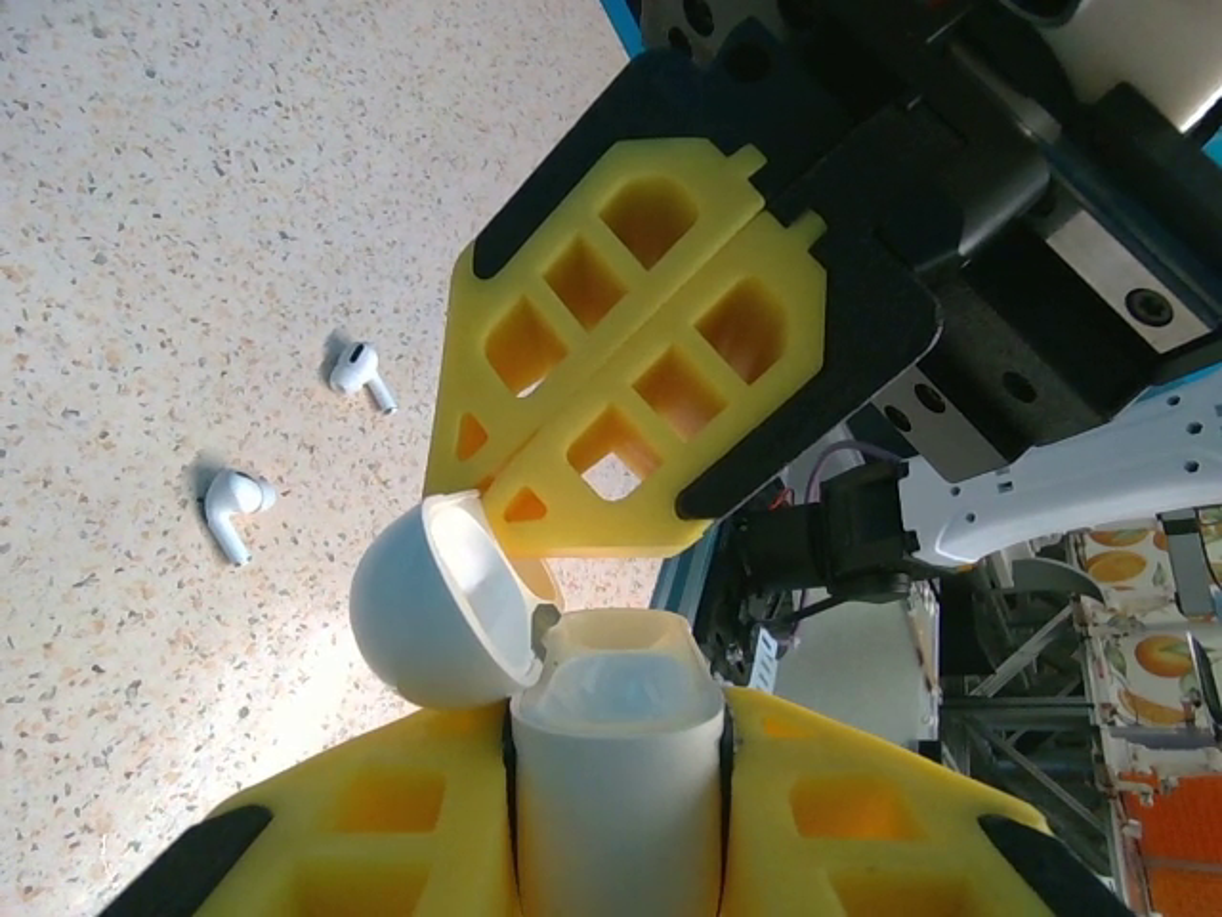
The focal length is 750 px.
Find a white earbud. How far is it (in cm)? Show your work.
Pixel: (235, 491)
Opposite edges: (219, 546), (250, 476)
Span in pixels = √((250 - 219)² + (546 - 476)²) = 77 px
Real span ≈ 2.6 cm
Depth = focal length · real span / span in pixels = 750 · 2.6 / 77 = 25.3 cm
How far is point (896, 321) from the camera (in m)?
0.087
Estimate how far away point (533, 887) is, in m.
0.068
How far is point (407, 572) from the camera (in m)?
0.068
